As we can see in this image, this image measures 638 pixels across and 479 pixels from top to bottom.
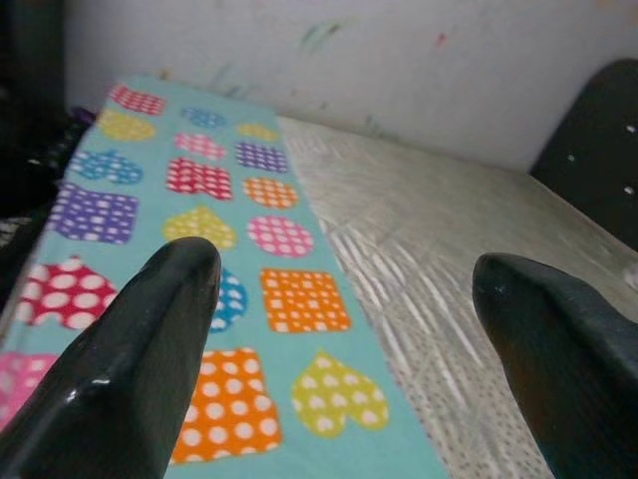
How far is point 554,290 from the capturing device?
0.075 meters

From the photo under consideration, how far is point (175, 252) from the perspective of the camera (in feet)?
0.289

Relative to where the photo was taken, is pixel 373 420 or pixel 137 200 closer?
pixel 373 420

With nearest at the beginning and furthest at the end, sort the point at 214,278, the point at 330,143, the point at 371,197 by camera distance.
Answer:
the point at 214,278 → the point at 371,197 → the point at 330,143

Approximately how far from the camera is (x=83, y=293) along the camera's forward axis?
1.747 feet

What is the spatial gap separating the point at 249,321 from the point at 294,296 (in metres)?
0.101

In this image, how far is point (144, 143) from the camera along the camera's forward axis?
0.900m

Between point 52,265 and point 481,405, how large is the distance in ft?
2.116

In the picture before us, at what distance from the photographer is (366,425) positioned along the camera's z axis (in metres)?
0.510

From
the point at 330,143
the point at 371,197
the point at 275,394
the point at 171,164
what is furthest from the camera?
the point at 330,143

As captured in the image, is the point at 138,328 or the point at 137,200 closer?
the point at 138,328

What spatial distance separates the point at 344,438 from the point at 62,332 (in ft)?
1.177

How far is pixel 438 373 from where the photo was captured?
24.84 inches

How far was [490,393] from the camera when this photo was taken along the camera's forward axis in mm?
631

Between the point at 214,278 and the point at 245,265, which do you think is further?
the point at 245,265

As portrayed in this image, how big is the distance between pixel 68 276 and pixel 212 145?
1.802ft

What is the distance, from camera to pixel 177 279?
7.7 cm

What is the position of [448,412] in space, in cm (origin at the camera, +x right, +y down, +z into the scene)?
(17.5, 24.8, 57.5)

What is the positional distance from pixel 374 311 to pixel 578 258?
2.855 ft

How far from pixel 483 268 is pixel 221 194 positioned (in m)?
0.798

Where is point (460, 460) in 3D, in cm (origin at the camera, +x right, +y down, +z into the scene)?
(17.3, 28.4, 51.6)

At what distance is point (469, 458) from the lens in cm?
52.4

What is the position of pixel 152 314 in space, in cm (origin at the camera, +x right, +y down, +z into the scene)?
(-2.9, 1.3, 6.7)
